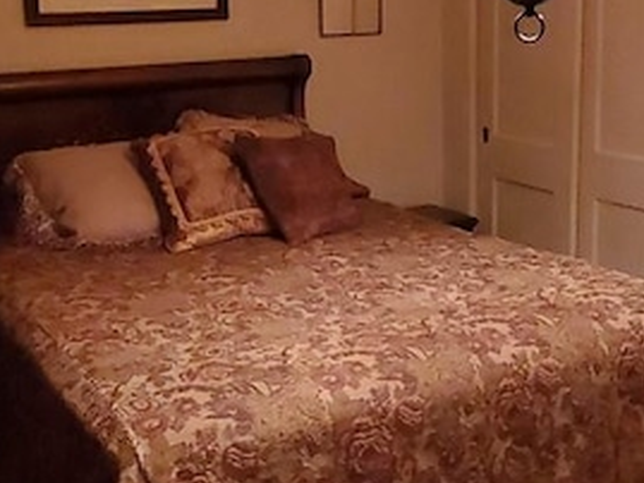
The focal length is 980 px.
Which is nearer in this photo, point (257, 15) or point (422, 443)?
point (422, 443)

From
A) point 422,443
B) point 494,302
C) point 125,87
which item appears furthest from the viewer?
point 125,87

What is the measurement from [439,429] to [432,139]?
8.61 feet

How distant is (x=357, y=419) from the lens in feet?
6.16

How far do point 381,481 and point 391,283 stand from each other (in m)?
0.73

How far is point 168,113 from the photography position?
3649 mm

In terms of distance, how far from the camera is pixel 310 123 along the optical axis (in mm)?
4030

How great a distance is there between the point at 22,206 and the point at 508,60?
206 cm

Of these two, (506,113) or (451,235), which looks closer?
(451,235)

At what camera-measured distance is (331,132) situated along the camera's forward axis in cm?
411

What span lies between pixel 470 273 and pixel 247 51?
1.67 metres

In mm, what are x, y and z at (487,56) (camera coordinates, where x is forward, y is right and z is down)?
(4136, 714, -801)

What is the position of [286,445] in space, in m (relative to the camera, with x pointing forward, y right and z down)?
(1.81, -0.06, 0.37)

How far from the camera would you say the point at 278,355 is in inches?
81.4

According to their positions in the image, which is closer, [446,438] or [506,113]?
[446,438]

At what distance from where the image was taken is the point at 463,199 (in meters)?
4.39

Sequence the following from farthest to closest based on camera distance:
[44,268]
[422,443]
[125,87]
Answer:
[125,87]
[44,268]
[422,443]

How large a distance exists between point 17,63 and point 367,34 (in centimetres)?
146

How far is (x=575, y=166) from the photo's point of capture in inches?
148

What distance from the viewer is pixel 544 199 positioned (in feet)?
13.0

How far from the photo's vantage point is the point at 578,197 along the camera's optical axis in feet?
12.4

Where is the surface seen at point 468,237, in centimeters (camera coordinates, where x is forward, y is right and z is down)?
(298, 45, -1)

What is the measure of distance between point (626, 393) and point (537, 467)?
0.93ft
